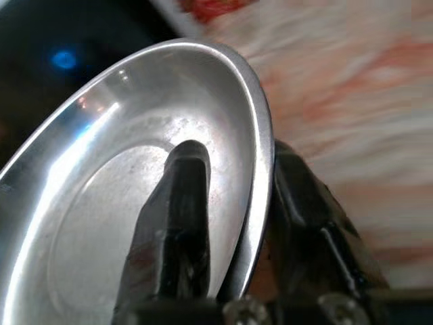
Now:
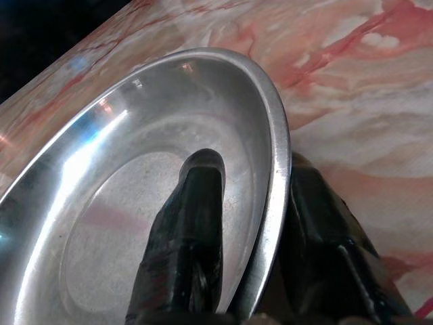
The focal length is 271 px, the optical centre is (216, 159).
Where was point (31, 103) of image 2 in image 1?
hidden
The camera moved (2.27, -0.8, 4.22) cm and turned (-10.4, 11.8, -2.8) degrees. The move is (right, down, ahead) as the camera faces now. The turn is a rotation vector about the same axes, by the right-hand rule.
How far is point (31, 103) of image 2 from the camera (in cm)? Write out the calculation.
Same point in image 1: hidden, so can't triangulate
Depth by eye ≈ 53.0 cm
